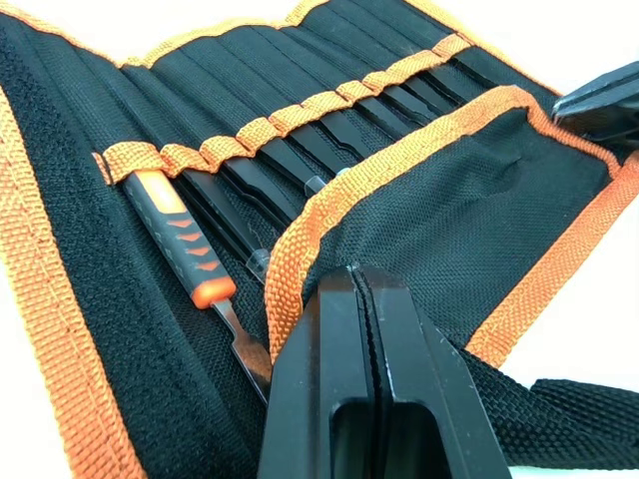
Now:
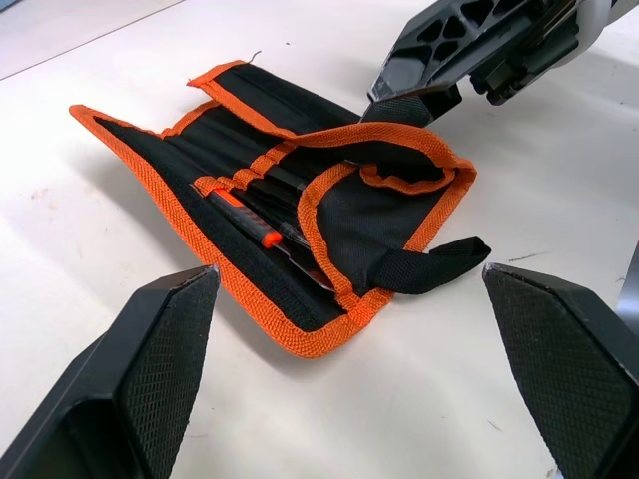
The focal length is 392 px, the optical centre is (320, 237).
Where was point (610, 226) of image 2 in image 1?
out of view
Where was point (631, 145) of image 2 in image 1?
out of view
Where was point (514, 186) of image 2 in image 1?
out of view
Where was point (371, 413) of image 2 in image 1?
out of view
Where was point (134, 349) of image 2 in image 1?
on the gripper
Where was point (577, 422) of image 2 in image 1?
on the gripper
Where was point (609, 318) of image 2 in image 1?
on the gripper
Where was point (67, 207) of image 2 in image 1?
out of view
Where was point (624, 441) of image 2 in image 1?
on the gripper
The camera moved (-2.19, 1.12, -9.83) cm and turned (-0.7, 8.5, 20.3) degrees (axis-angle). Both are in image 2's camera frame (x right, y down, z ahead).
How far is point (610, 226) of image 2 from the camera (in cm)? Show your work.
In image 1: out of view, so can't triangulate
Estimated depth ≈ 18.8 cm
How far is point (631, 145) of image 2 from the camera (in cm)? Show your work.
In image 1: out of view, so can't triangulate
Estimated depth ≈ 22.3 cm
